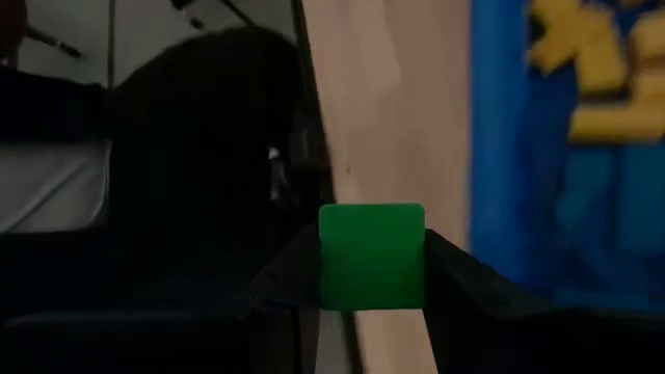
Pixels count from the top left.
- Compared with pixel (463,106), is pixel (407,217) closer to the camera? Yes or no?
- Yes.
- Compared with pixel (268,222), is pixel (629,114) closer to the camera? Yes or no?
- Yes.
- Compared with pixel (92,64), is pixel (336,39) closer to the camera? Yes or no?
- Yes.
- Estimate depth: pixel (419,117). Reply in plain English.
- Its depth is about 393 millimeters.
- What is the direct line distance between pixel (407,217) and pixel (92,64)? Reply in plain English.
- It comes to 2990 millimeters.
